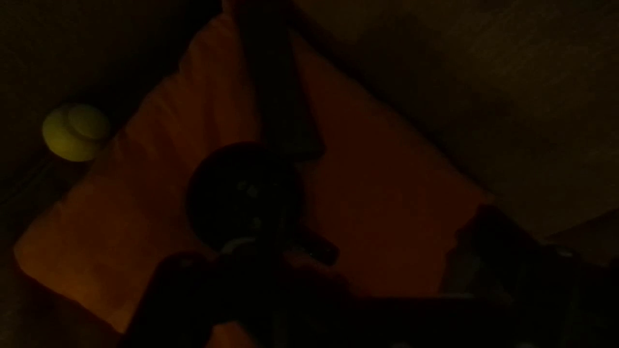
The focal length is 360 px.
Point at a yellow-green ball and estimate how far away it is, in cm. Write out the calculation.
Location: (76, 124)
Opposite edges: (62, 157), (88, 105)
Span in the image = sqrt((88 - 62)^2 + (157 - 105)^2) = 58 px
True span ≈ 6.3 cm
Depth = focal length * true span / span in the image = 360 * 6.3 / 58 = 39.1 cm
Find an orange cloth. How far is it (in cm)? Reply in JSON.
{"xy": [392, 203], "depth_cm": 40.0}
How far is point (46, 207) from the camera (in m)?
0.382
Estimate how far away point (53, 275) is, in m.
0.326
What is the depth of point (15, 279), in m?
0.341
